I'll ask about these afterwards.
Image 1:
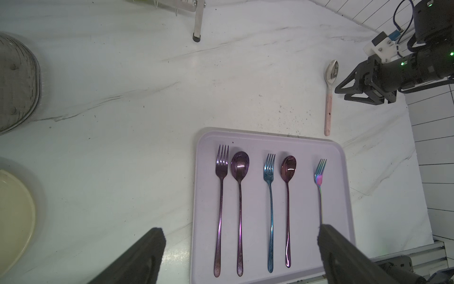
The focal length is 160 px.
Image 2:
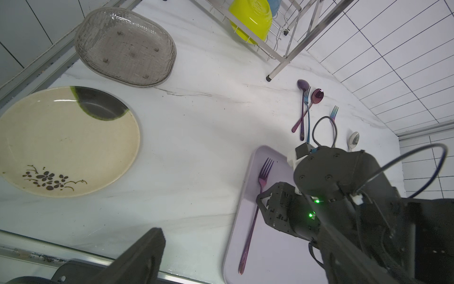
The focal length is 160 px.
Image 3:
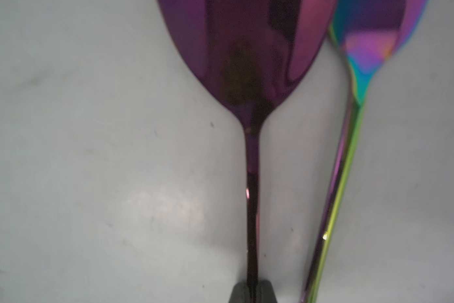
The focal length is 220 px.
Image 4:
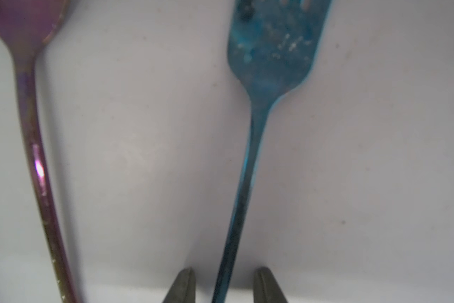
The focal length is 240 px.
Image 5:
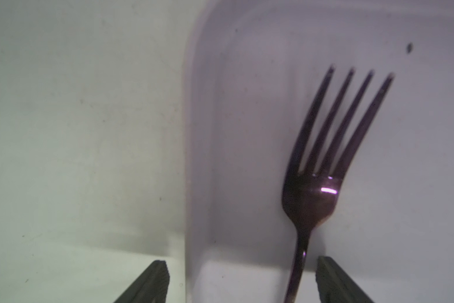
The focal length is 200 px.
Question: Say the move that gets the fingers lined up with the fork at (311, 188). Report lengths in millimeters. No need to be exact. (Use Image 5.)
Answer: right: 32 and up: 42

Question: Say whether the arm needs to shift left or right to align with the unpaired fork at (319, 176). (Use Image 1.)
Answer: right

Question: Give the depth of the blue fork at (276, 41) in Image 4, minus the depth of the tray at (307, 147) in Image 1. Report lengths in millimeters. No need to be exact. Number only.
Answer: -334

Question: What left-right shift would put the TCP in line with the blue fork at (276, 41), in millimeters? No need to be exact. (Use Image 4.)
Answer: right: 12

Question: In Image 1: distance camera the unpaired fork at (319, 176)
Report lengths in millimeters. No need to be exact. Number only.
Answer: 387

